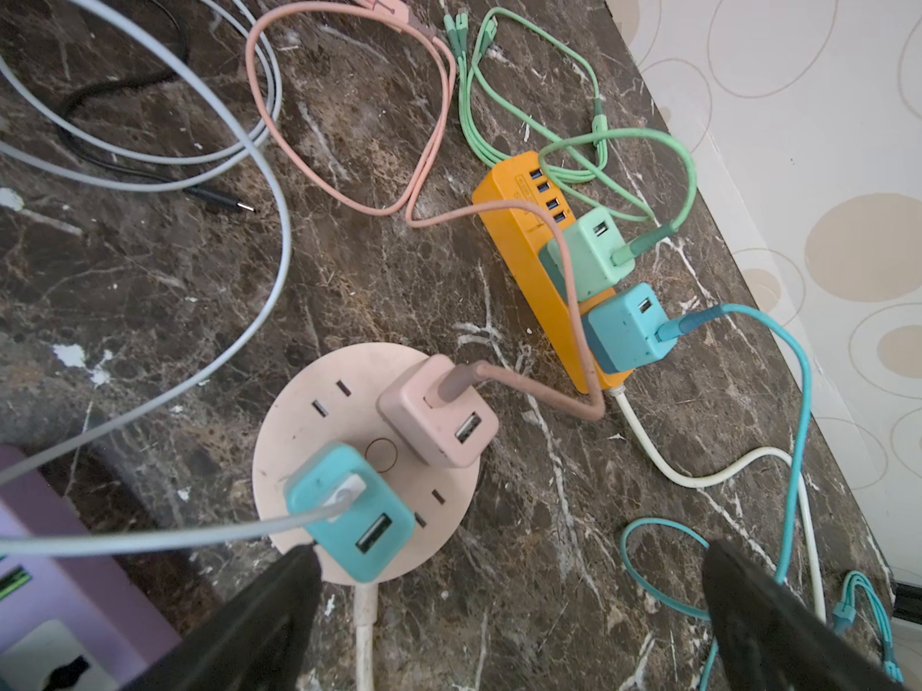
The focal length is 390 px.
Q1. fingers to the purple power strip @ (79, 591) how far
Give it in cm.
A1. My estimate: 14.2 cm.

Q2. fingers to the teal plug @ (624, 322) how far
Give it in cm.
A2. My estimate: 15.6 cm.

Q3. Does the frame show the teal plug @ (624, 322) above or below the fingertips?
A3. In the frame, the teal plug @ (624, 322) is above the fingertips.

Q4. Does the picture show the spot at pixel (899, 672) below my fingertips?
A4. Yes.

